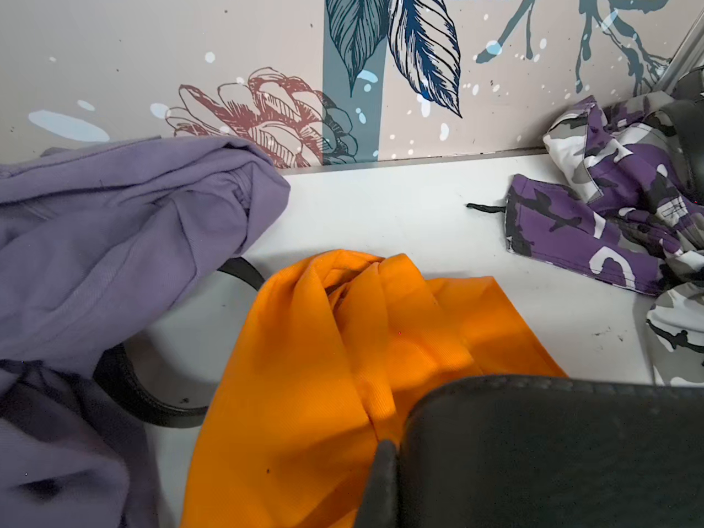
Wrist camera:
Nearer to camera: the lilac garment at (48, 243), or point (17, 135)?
The lilac garment at (48, 243).
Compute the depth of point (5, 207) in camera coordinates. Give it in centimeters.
27.7 centimeters.
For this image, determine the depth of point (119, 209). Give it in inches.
12.3 inches.
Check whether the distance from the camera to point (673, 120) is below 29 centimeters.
No.
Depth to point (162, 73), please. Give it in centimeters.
43.5 centimeters.
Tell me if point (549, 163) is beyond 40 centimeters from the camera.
Yes.
